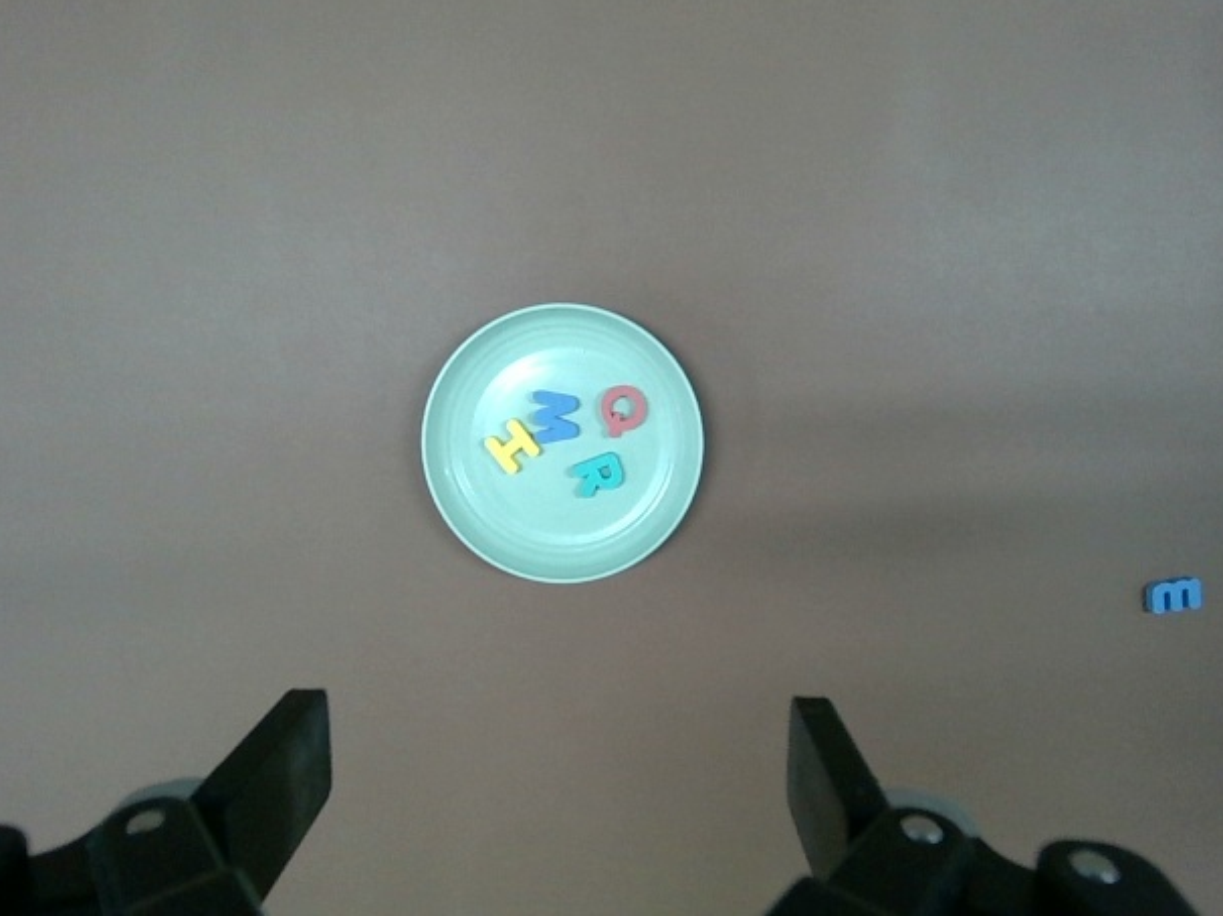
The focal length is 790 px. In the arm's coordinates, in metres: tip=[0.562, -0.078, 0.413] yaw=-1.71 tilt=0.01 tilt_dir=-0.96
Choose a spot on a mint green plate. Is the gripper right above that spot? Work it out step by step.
Mint green plate: at (592, 503)
Going straight down, the gripper lands at: (593, 479)
Offset right in the picture ~ -0.001 m
Offset up in the picture ~ -0.018 m
Picture right, in the arm's axes = (cos(yaw), sin(yaw)) = (cos(-1.71), sin(-1.71)) = (-0.139, -0.990)
Picture up, in the arm's axes = (-sin(yaw), cos(yaw)) = (0.990, -0.139)
Move = offset right * picture right + offset up * picture up = -0.001 * (-0.139, -0.990) + (-0.018) * (0.990, -0.139) = (-0.018, 0.003) m
Target = tip + move = (0.562, -0.078) + (-0.018, 0.003) = (0.544, -0.075) m
Distance to move = sqrt((-0.018)**2 + 0.003**2) = 0.018 m
Lined up (within 0.02 m)? 0.018 < 0.02, so yes
